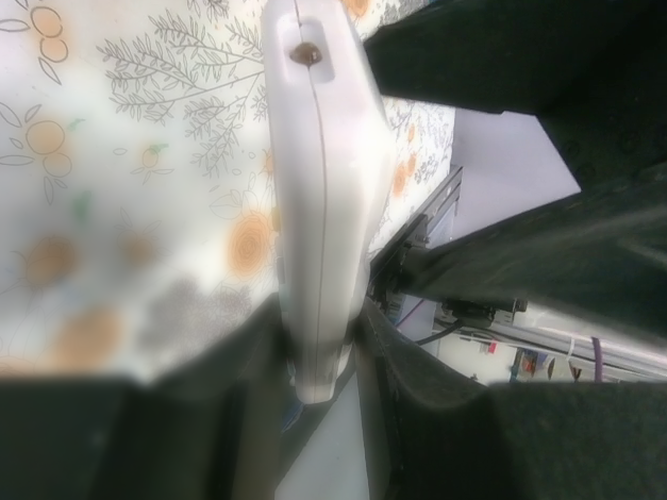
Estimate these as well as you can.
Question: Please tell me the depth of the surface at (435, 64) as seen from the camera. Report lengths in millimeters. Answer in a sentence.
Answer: Relative to the camera, the surface at (435, 64) sits at a depth of 112 millimeters.

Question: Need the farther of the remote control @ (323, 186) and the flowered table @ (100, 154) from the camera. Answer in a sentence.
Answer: Checking the remote control @ (323, 186) against the flowered table @ (100, 154), the farther from the camera turns out to be the flowered table.

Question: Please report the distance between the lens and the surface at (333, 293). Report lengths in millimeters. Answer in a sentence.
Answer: The camera is separated from the surface at (333, 293) by 80 millimeters.

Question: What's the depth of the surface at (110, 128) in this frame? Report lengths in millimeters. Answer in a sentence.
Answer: The image puts the surface at (110, 128) at a depth of 160 millimeters.

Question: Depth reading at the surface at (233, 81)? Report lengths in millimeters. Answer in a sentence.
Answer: The z-distance from the camera to the surface at (233, 81) is 212 millimeters.

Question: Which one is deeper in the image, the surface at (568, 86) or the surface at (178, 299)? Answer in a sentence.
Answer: Comparing the surface at (178, 299) with the surface at (568, 86), the object at greater depth is the surface at (178, 299).

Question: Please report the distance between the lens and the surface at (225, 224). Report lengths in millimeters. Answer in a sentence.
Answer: The camera is separated from the surface at (225, 224) by 229 millimeters.

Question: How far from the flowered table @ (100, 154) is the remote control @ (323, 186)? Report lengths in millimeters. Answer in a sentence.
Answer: Measured point to point, the remote control @ (323, 186) and the flowered table @ (100, 154) are 137 millimeters apart.

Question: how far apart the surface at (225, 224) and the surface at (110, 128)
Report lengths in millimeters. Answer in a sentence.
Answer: Going straight from the surface at (225, 224) to the surface at (110, 128) covers 82 millimeters.

